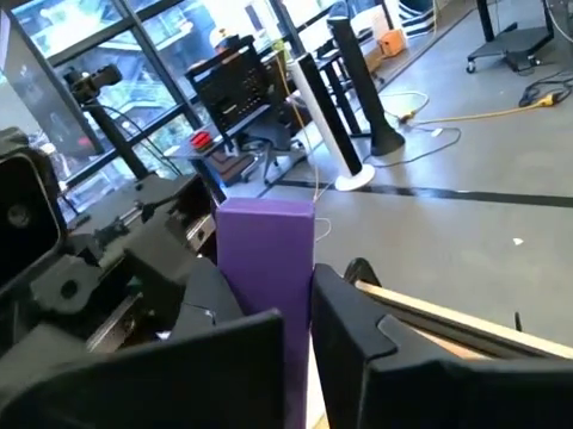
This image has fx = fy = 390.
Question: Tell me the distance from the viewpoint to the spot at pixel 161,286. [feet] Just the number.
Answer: 0.5

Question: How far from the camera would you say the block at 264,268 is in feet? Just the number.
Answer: 0.3

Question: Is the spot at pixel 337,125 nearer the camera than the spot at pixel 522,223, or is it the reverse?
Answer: spot at pixel 522,223

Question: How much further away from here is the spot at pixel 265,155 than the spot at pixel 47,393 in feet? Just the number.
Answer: 11.2

